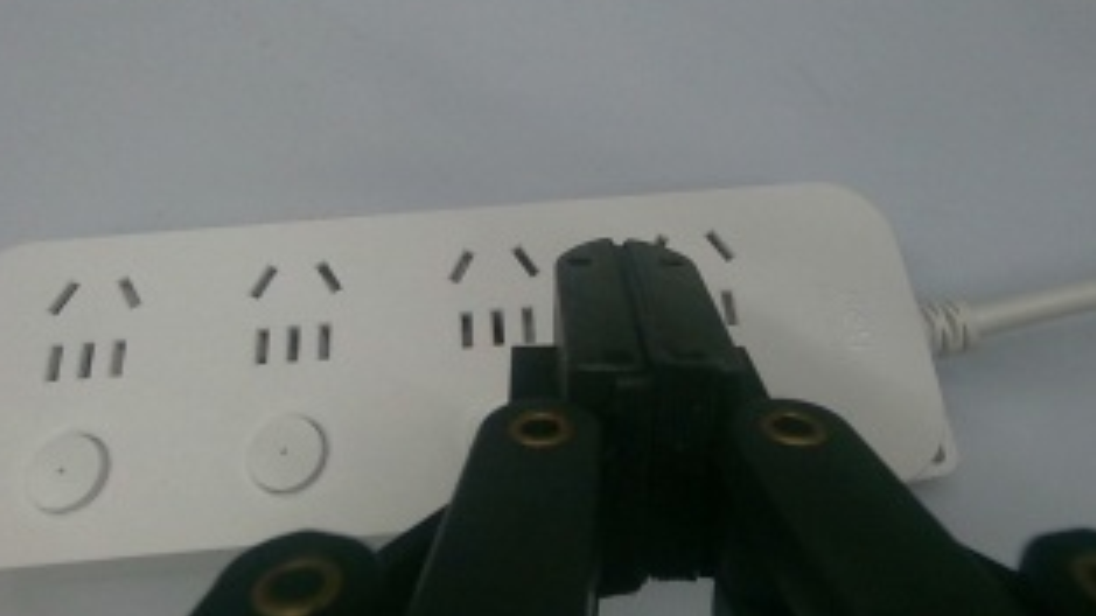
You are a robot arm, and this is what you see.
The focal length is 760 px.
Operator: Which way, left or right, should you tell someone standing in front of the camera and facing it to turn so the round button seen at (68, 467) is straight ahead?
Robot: right
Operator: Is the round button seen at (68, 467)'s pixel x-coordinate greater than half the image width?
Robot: no
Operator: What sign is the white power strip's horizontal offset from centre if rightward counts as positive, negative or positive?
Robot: negative
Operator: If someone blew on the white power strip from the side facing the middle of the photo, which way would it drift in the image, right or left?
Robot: left
